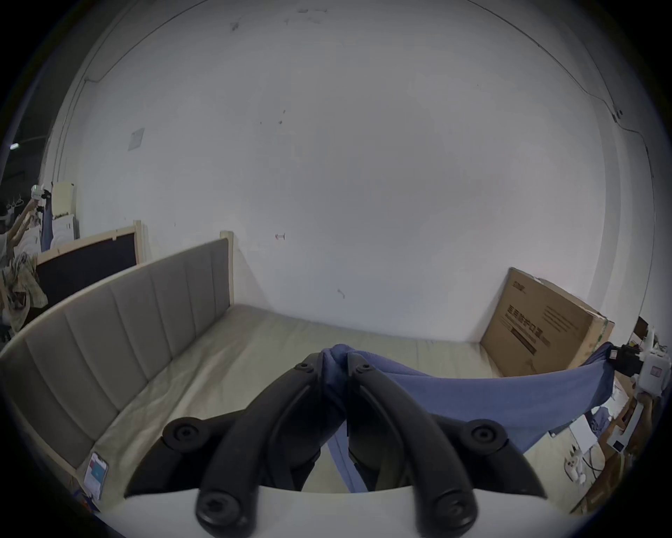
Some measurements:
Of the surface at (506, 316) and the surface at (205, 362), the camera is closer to the surface at (205, 362).
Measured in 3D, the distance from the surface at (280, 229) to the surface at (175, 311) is 58.0 cm.
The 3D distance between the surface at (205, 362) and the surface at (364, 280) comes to 77.4 cm.
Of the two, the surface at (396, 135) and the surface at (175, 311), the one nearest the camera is the surface at (175, 311).
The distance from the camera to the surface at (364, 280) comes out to 94.7 cm.
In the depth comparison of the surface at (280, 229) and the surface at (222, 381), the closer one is the surface at (222, 381).
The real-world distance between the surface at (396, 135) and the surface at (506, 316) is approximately 109.9 cm.
